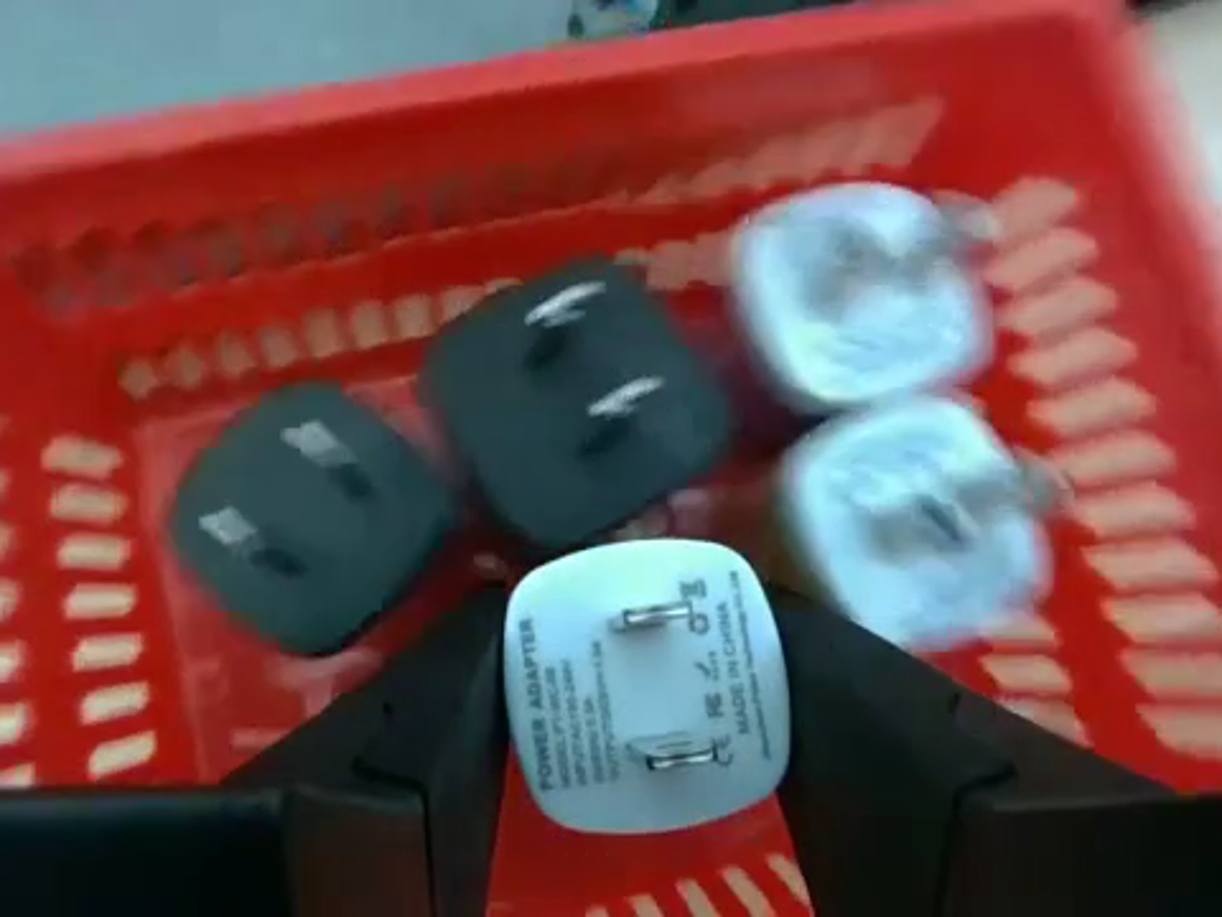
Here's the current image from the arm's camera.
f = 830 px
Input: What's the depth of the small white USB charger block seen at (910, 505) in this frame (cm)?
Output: It's about 9.9cm away.
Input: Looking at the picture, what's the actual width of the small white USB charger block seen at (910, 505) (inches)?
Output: I'd put it at 1.2in.
